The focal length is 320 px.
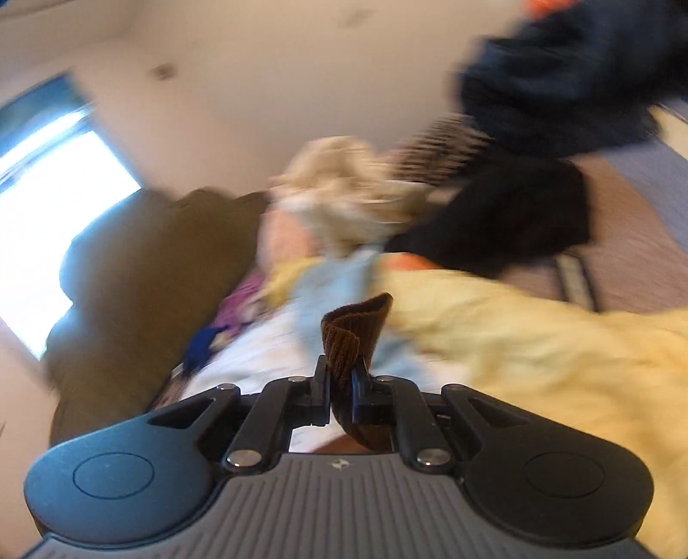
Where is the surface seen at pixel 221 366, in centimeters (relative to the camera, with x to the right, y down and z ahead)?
(-21.7, 12.9, 51.8)

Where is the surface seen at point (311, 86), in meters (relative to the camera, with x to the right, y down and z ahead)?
(-0.203, -1.199, 1.581)

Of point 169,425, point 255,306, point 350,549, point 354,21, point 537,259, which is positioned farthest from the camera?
point 354,21

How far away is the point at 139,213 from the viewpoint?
4.214 feet

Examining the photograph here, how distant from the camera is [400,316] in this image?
0.965 ft

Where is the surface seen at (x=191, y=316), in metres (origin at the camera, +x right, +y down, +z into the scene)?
(-0.669, 0.103, 1.277)

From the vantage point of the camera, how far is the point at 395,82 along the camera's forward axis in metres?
1.415

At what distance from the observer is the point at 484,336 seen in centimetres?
21.9

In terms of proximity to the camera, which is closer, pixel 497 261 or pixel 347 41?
pixel 497 261

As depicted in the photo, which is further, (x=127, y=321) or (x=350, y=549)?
(x=127, y=321)

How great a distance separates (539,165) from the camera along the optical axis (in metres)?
0.300

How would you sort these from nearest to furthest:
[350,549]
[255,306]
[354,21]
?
[350,549] < [255,306] < [354,21]

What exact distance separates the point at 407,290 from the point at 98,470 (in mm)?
284

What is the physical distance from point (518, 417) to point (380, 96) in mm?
1810

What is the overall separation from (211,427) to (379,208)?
1.517 feet

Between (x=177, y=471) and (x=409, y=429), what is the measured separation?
0.164ft

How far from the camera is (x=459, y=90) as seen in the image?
1.502ft

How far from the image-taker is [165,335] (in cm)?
117.1

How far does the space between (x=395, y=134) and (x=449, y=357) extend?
1.675 m

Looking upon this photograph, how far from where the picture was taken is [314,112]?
5.547 feet

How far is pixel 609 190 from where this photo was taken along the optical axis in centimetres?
27.2

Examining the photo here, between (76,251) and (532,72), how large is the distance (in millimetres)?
1679

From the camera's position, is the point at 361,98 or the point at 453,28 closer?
the point at 453,28
